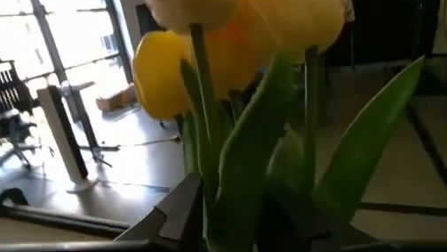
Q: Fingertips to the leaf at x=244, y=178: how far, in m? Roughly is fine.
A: 0.03 m
